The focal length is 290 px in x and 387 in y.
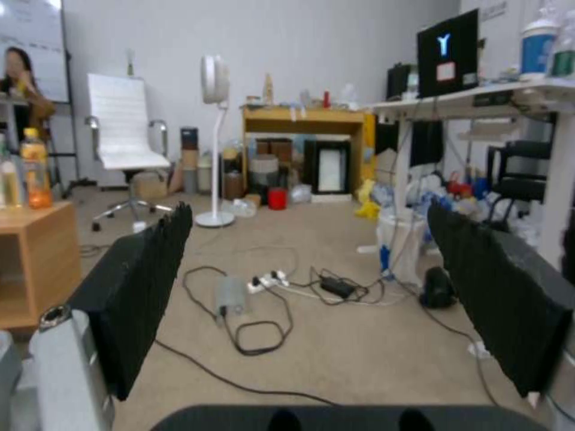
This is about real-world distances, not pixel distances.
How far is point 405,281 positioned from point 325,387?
805 millimetres

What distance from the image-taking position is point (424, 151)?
3818 mm

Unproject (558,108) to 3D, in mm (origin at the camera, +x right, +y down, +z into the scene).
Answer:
(971, -286, 1049)

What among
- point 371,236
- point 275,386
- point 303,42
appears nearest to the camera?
point 275,386

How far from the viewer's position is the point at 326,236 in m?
2.293

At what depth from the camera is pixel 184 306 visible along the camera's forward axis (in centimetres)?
137.2

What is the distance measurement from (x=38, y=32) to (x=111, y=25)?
74.6 centimetres

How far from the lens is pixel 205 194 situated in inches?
136.57

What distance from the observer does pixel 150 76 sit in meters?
3.736

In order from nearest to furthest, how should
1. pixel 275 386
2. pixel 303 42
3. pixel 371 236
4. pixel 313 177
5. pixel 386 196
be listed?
pixel 275 386 → pixel 371 236 → pixel 386 196 → pixel 313 177 → pixel 303 42

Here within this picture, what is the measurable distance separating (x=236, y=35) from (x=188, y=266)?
290.7cm

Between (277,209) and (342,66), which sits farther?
(342,66)

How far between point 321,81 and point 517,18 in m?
2.224

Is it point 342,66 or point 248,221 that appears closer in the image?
point 248,221

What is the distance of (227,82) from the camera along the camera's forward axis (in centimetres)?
233.3

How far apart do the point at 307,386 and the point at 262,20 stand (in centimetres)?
377.8

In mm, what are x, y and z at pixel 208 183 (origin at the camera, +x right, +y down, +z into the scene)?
(-950, -282, 3478)

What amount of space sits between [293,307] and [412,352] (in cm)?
52.8

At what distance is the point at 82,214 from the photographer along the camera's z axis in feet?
8.769

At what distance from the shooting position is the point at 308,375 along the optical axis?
101.0cm

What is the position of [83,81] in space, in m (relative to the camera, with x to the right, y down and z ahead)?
(-2.527, -1.241, 3.595)

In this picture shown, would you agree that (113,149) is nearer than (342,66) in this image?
Yes

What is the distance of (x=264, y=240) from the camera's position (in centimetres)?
217.6
